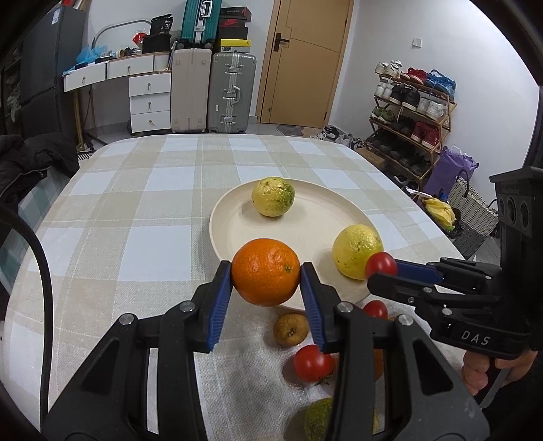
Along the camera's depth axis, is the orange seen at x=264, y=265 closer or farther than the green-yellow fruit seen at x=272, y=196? closer
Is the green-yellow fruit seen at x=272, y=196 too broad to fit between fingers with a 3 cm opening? yes
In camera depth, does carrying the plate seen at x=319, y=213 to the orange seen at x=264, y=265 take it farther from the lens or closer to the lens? closer
